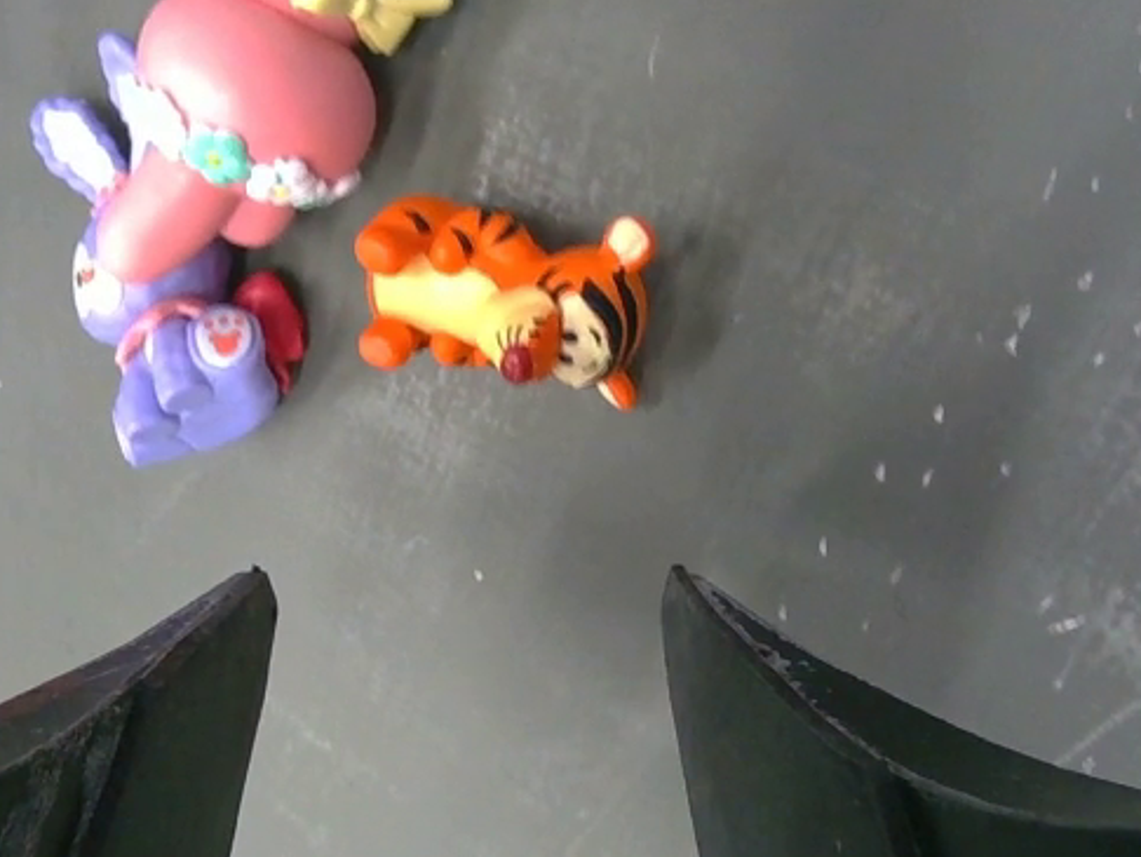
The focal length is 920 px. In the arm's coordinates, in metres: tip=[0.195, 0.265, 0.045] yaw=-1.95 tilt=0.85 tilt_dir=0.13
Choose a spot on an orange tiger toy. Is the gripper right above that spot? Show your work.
Orange tiger toy: pixel (461, 285)
Spot straight below the gripper: (555, 548)
Offset right in the picture: about -0.007 m
Offset up in the picture: about 0.049 m
Picture right, in the arm's axes = (cos(yaw), sin(yaw)) = (cos(-1.95), sin(-1.95)) = (-0.370, -0.929)
Picture up, in the arm's axes = (-sin(yaw), cos(yaw)) = (0.929, -0.370)
Move = offset right * picture right + offset up * picture up = -0.007 * (-0.370, -0.929) + 0.049 * (0.929, -0.370) = (0.048, -0.012) m
Goal = tip + move = (0.195, 0.265) + (0.048, -0.012) = (0.243, 0.253) m
Distance to move = sqrt(0.048^2 + (-0.012)^2) = 0.049 m
Lined up (within 0.02 m)? 0.049 >= 0.02, so no
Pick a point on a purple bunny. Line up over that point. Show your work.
Purple bunny: pixel (205, 360)
Spot straight below the gripper: (555, 548)
Offset right in the picture: about -0.058 m
Offset up in the picture: about 0.035 m
Picture right, in the arm's axes = (cos(yaw), sin(yaw)) = (cos(-1.95), sin(-1.95)) = (-0.370, -0.929)
Picture up, in the arm's axes = (-sin(yaw), cos(yaw)) = (0.929, -0.370)
Move = offset right * picture right + offset up * picture up = -0.058 * (-0.370, -0.929) + 0.035 * (0.929, -0.370) = (0.054, 0.041) m
Goal = tip + move = (0.195, 0.265) + (0.054, 0.041) = (0.249, 0.306) m
Distance to move = sqrt(0.054^2 + 0.041^2) = 0.068 m
Already lined up (within 0.02 m)? 0.068 >= 0.02, so no
